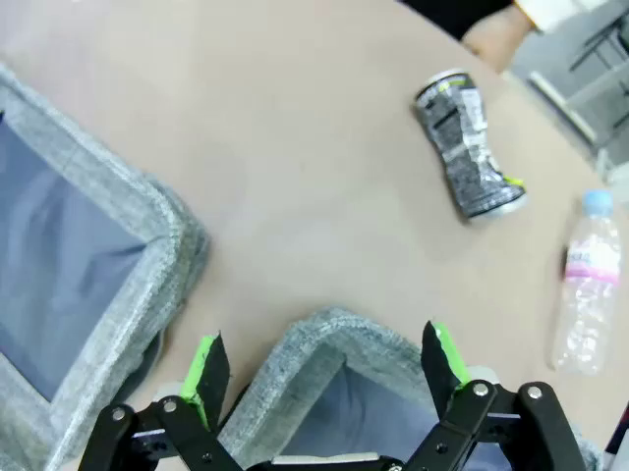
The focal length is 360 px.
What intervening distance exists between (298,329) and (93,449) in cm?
14.6

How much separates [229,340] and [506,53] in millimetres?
436

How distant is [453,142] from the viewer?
24.9 centimetres

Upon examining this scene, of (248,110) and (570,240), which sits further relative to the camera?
(570,240)

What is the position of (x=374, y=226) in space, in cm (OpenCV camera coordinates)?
(4.6, -1.3, 26.2)

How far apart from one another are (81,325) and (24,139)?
6.55 inches

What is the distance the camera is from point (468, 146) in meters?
0.235

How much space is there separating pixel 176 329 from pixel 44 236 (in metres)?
0.130

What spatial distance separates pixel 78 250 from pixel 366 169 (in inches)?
8.87

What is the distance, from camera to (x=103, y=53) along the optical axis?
0.251 m

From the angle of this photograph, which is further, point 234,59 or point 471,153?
point 234,59

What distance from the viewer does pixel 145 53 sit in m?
0.256

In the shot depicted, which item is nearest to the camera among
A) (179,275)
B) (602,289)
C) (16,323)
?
(179,275)

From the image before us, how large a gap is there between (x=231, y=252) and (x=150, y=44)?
20.0 cm

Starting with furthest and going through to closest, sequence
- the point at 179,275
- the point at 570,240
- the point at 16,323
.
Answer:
the point at 570,240
the point at 16,323
the point at 179,275

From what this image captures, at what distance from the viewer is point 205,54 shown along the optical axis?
263 millimetres

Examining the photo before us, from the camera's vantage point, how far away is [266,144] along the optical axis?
10.21 inches

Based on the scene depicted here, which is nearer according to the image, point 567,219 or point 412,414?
point 412,414

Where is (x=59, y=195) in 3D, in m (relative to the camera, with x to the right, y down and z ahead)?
(-0.195, -0.037, 0.227)

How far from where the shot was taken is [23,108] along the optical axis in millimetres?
220

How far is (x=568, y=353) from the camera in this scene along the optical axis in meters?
0.251

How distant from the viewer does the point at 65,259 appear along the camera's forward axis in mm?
223

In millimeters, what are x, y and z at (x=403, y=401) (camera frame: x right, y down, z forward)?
(67, 115, 240)
